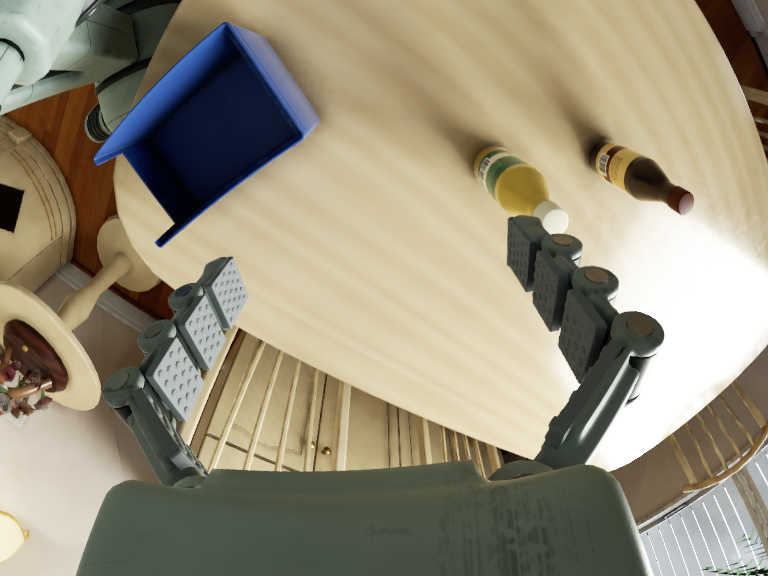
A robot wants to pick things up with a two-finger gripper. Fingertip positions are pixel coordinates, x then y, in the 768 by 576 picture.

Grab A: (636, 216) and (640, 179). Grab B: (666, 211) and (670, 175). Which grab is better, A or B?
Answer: B

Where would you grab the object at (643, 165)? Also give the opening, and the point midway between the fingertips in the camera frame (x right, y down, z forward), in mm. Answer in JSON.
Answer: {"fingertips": [[663, 212], [669, 174]], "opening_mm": 48, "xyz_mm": [322, -107, 313]}

